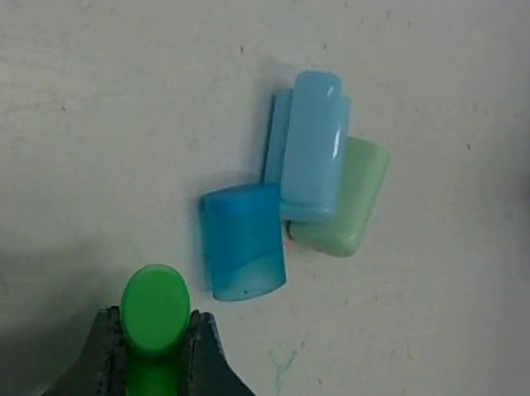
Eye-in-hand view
Looking at this picture, how long is the light blue cap near (311, 114)?
~4.6 centimetres
Planning a pinch grasp on the light blue cap near (311, 114): how wide is it?
~2.3 centimetres
